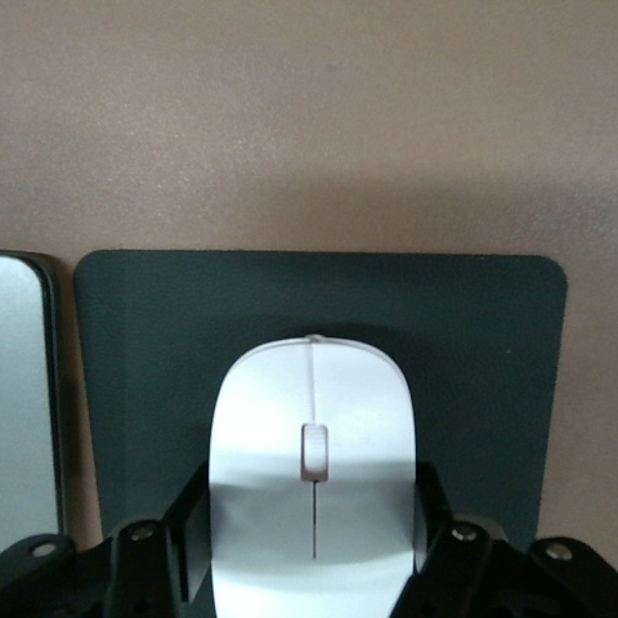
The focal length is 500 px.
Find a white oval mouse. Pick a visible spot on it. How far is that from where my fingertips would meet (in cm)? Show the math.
Where the fingertips would meet: at (316, 503), depth ~ 16.4 cm
White oval mouse: at (313, 440), depth ~ 13.3 cm
Forward = object depth - fingertip depth = 13.3 - 16.4 = -3.1 cm
Right of the fingertips ~ 0.1 cm
Down from the fingertips ~ -2.9 cm
Straight-line distance = sqrt(forward**2 + right**2 + down**2) = sqrt((-3.1)**2 + 0.1**2 + (-2.9)**2) = 4.2 cm
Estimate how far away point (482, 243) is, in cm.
16.2
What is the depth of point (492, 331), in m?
0.17
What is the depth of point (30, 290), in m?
0.15
